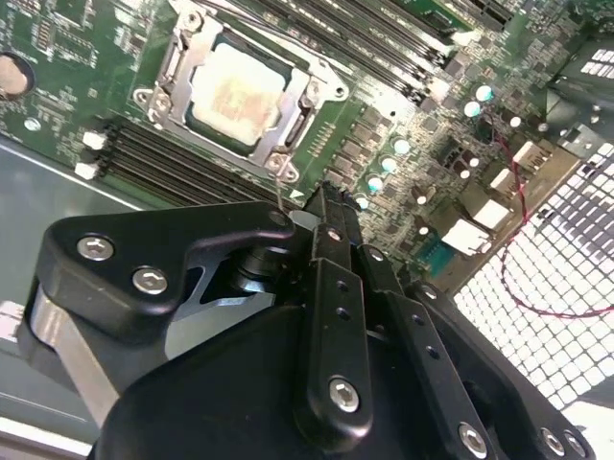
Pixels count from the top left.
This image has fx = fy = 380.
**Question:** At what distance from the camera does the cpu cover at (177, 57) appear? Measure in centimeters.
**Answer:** around 19.3 cm

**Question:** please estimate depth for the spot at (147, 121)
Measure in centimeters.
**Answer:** around 21.6 cm

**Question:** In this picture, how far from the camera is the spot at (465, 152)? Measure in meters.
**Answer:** around 0.217 m

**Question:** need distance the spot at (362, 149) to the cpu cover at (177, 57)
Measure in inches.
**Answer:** around 4.3 in

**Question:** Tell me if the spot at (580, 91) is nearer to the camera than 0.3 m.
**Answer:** yes

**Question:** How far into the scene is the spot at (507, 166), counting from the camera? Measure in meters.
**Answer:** around 0.211 m

